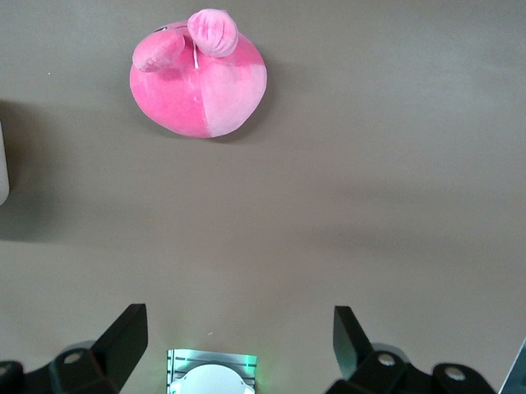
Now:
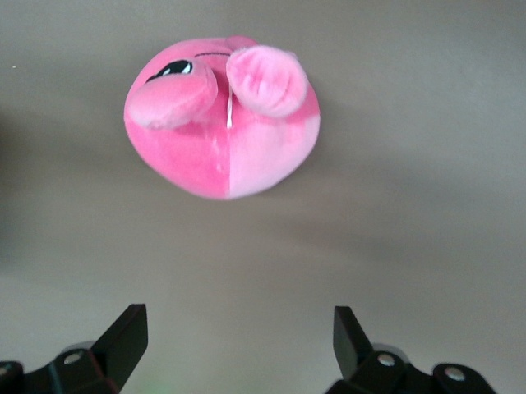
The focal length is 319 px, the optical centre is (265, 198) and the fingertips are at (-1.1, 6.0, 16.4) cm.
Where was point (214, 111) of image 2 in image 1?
[185, 58]
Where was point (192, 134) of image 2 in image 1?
[174, 78]
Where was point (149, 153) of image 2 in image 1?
[150, 103]
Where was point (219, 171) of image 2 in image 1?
[195, 101]
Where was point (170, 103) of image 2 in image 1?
[156, 45]
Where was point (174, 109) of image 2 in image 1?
[159, 48]
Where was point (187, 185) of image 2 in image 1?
[178, 123]
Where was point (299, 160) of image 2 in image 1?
[254, 97]
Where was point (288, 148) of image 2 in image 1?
[242, 85]
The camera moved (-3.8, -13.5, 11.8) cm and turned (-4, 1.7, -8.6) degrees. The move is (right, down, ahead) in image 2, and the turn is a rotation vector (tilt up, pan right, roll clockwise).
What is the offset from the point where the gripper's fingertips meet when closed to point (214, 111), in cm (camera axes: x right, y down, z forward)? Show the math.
In image 1: (185, 58)
Lens distortion: small
Without the rotation = (185, 58) rotated by (4, -1.7, 8.6) degrees = (196, 18)
Shift in y = 18 - 111 = -93 px
Pixels from centre = 18 - 198 = -180 px
Depth = (focal length * move down - pixels from centre * move ahead) / shift = (319 * (-13.5) - (-180) * 11.8) / (-93) = (-4306.5 - (-2124)) / (-93) = -2182.5 / (-93) = 23.5 cm
Right of the camera = (x - centre x) * depth / focal length = (214 - 265) * 23.5 / 319 = -3.8 cm
Down from the camera = (y - centre y) * depth / focal length = (111 - 198) * 23.5 / 319 = -6.4 cm
Offset = (right, down, depth) - fingertips = (-3.8, -6.4, 23.5) - (-1.1, 6.0, 16.4) = (-2.7, -12.4, 7.1) cm
Between the fingers? no
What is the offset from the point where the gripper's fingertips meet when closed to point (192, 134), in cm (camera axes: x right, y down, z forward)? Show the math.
In image 1: (174, 78)
Lens distortion: small
Without the rotation = (174, 78) rotated by (4, -1.7, 8.6) degrees = (182, 37)
Shift in y = 37 - 134 = -97 px
Pixels from centre = 37 - 198 = -161 px
Depth = (focal length * move down - pixels from centre * move ahead) / shift = (319 * (-13.5) - (-161) * 11.8) / (-97) = (-4306.5 - (-1899.8)) / (-97) = -2406.7 / (-97) = 24.8 cm
Right of the camera = (x - centre x) * depth / focal length = (192 - 265) * 24.8 / 319 = -5.7 cm
Down from the camera = (y - centre y) * depth / focal length = (134 - 198) * 24.8 / 319 = -5.0 cm
Offset = (right, down, depth) - fingertips = (-5.7, -5.0, 24.8) - (-1.1, 6.0, 16.4) = (-4.6, -11.0, 8.4) cm
Between the fingers? no
